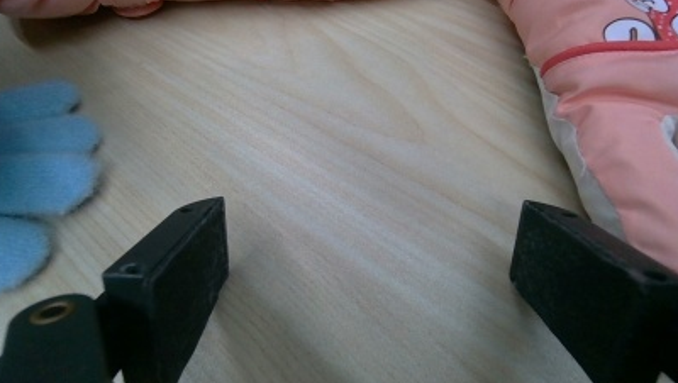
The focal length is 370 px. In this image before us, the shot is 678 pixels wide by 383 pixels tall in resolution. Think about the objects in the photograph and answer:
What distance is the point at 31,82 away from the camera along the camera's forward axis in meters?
0.14

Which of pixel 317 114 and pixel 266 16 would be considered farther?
pixel 266 16

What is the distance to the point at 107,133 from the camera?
12.6 centimetres

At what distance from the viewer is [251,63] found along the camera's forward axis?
0.14 meters

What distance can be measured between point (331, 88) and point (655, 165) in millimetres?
98

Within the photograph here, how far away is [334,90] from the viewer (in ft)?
0.45

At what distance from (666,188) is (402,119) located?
0.07 m

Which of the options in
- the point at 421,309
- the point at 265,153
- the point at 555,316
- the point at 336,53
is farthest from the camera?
the point at 336,53

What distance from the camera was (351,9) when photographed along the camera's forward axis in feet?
0.52

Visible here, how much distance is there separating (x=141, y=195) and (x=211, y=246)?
0.164 feet

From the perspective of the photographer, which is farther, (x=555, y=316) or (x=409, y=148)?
(x=409, y=148)

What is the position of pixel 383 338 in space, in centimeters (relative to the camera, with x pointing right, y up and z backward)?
(1.2, -3.8, -9.6)

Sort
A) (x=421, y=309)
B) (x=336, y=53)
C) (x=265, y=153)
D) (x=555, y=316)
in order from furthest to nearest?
(x=336, y=53) → (x=265, y=153) → (x=421, y=309) → (x=555, y=316)

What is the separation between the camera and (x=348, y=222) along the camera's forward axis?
0.11 m

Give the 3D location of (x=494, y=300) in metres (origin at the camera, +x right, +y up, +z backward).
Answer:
(0.042, -0.030, -0.101)

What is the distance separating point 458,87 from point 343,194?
0.06 metres

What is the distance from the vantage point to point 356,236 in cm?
10.9

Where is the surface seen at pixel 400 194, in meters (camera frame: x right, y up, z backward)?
(0.019, -0.001, -0.116)

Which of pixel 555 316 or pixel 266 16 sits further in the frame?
pixel 266 16

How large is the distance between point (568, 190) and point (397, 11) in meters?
0.10

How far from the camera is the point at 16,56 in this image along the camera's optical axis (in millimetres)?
143

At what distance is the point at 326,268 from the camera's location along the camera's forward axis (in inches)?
4.12

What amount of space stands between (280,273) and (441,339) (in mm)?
46
